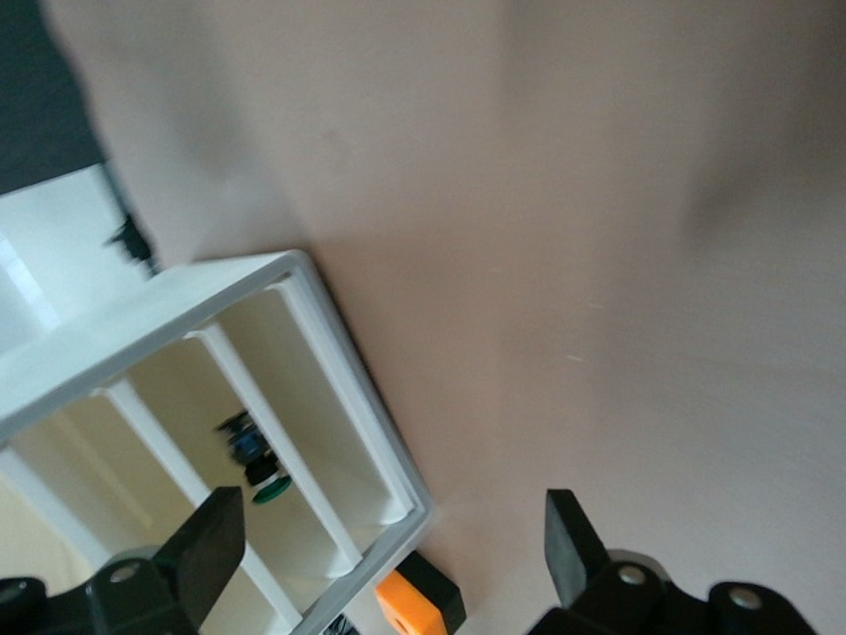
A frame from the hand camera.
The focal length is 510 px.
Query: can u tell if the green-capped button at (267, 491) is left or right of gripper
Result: left
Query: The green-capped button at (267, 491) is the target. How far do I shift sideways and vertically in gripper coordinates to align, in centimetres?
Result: 13.0cm left, then 11.0cm down
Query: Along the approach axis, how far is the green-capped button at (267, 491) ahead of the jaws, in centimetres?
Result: 27.4cm
